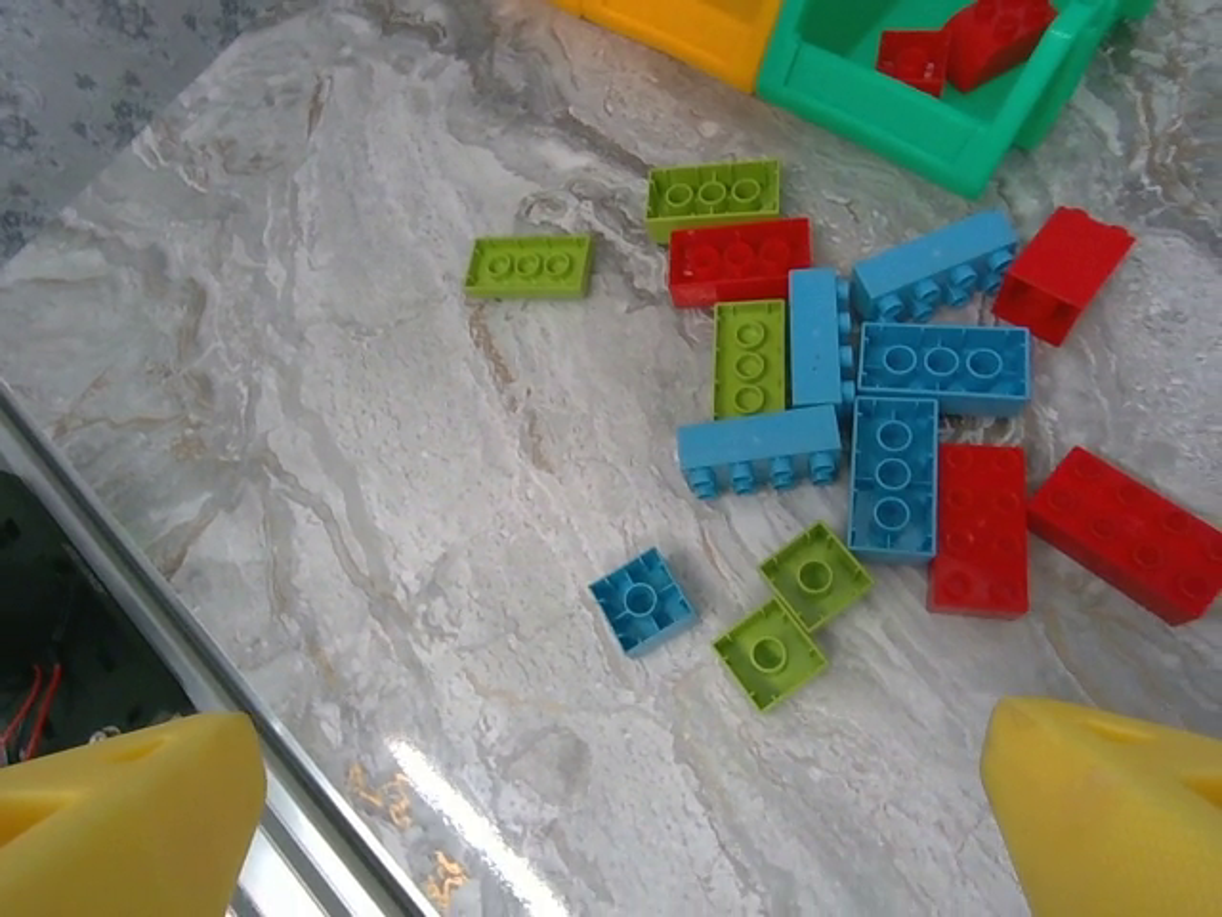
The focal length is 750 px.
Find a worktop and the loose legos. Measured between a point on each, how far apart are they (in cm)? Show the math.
Worktop: at (382, 478), depth ≈ 37.0 cm
Loose legos: at (879, 402), depth ≈ 30.0 cm
Offset in the image plane ≈ 22.4 cm
Depth offset = 37.0 − 30.0 = 7.0 cm
Distance = √(offset in the image plane² + depth offset²) = √(22.4² + 7.0²) = 23.5 cm
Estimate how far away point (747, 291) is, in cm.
34.0
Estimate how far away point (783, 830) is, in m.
0.27
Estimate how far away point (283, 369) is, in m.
0.41
